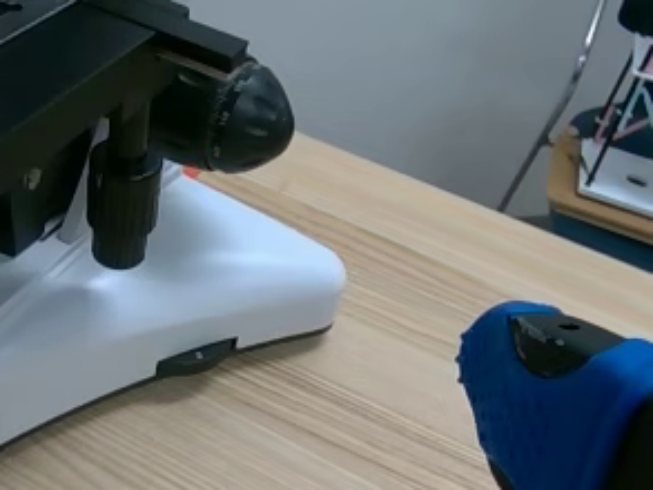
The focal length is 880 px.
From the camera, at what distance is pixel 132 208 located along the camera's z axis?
1.082ft

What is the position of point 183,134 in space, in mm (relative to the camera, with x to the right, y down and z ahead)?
(-53, -40, 323)

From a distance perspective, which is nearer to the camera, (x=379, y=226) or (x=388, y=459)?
(x=388, y=459)

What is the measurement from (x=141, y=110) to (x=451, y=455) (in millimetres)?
222

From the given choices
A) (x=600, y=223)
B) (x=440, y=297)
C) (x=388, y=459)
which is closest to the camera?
(x=388, y=459)

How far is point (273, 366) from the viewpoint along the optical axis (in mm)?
431

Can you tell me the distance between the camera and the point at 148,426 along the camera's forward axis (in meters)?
0.385

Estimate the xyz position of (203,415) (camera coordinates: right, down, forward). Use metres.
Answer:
(-0.057, 0.079, 0.397)

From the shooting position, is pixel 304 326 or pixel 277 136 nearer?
pixel 277 136

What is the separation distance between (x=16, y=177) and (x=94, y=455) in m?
0.177

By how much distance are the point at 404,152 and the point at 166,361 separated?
3.970 ft

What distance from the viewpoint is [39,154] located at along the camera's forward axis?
236 millimetres

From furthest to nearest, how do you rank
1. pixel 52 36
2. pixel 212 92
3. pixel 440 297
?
pixel 440 297 → pixel 212 92 → pixel 52 36

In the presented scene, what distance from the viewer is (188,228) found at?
413 mm

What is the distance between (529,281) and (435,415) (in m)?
0.134

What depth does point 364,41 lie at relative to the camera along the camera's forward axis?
1445 millimetres

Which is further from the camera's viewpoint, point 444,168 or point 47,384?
point 444,168

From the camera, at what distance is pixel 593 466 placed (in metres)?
0.101

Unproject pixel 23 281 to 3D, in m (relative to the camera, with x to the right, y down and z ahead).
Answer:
(-0.124, 0.015, 0.346)

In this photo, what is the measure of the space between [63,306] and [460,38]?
117.1cm

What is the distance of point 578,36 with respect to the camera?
1.404 m

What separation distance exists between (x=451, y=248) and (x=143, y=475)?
9.92 inches

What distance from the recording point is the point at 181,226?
413 mm
